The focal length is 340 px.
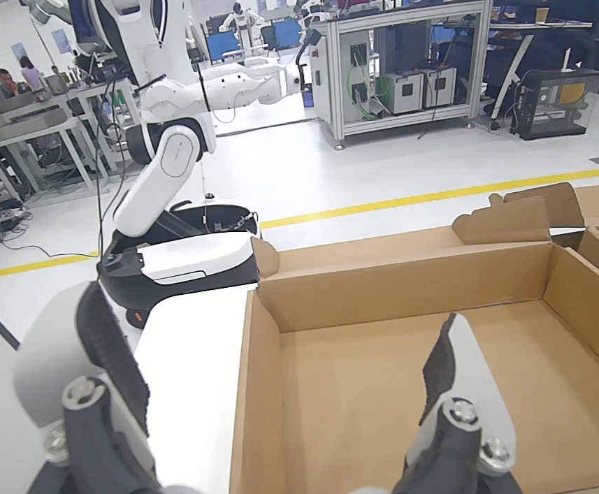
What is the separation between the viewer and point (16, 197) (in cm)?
315.0

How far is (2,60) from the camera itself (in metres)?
4.16

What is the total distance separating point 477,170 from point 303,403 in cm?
253.9

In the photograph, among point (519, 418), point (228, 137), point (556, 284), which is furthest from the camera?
point (228, 137)

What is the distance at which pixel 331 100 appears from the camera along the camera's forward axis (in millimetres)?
2997

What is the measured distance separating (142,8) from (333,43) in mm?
2158

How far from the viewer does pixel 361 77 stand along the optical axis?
9.892 feet

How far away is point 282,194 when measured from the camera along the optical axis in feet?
8.35

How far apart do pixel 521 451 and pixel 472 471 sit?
0.24 meters

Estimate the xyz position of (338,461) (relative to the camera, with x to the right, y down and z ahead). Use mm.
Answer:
(32, 168, 242)

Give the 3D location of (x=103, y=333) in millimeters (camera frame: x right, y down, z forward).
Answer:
(-58, 25, 92)

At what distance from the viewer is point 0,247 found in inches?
99.51

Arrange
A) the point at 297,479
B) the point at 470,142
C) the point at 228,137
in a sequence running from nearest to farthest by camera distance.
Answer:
the point at 297,479 < the point at 470,142 < the point at 228,137

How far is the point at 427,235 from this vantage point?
1.954 feet

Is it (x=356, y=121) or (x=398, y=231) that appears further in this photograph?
(x=356, y=121)

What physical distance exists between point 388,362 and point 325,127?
368.3cm

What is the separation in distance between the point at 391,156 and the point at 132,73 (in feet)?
7.26

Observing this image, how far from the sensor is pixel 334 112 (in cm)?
304.4

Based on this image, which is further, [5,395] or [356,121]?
[356,121]

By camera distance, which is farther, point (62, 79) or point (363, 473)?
point (62, 79)

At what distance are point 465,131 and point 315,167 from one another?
135.0cm

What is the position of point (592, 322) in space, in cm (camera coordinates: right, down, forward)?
(26.7, 6.7, 30.2)

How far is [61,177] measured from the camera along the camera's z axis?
141.18 inches
